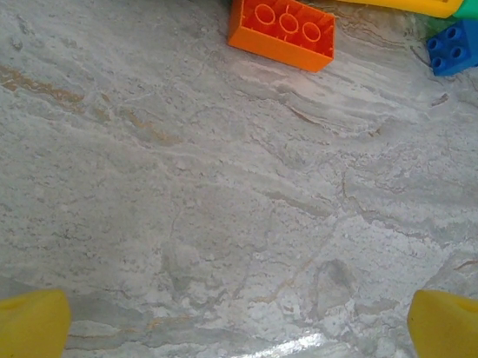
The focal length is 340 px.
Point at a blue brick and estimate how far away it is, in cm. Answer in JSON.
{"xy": [464, 46], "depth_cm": 25.1}
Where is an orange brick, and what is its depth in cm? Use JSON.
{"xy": [282, 29], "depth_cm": 20.0}
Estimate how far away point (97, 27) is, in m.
0.181
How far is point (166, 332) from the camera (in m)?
0.169
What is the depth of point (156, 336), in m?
0.167
